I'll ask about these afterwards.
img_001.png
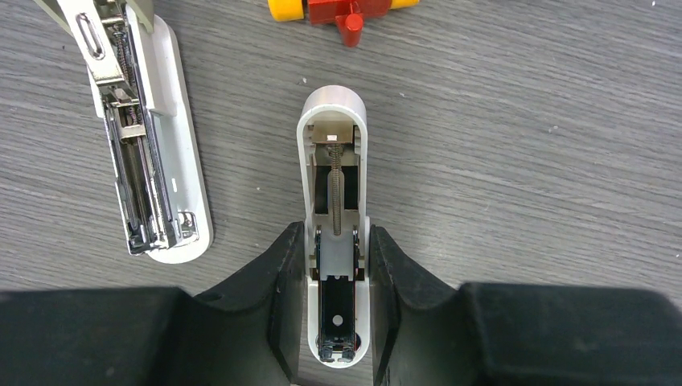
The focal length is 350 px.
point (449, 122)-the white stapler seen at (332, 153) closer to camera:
the white stapler seen at (332, 153)
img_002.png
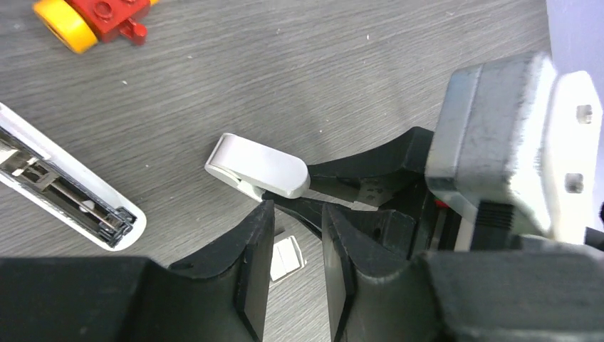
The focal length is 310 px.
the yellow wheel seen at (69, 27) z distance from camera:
0.154 metres
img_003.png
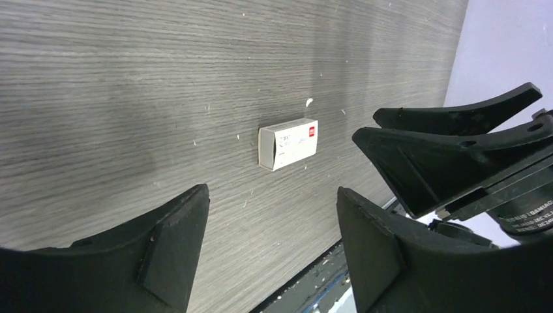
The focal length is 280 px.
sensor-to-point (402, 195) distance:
0.217 metres
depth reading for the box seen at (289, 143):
0.217 metres
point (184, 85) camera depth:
0.158 metres
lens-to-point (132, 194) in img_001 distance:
0.132 metres
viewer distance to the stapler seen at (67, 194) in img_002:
0.158 metres
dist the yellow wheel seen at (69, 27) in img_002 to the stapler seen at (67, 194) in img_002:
0.085 metres
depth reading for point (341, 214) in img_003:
0.139 metres
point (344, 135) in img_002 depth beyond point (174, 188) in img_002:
0.070 metres
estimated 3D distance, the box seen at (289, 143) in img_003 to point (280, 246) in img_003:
0.114 metres
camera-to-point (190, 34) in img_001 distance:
0.152 metres
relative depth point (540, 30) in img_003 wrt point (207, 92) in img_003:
0.355 metres
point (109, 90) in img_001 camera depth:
0.124 metres
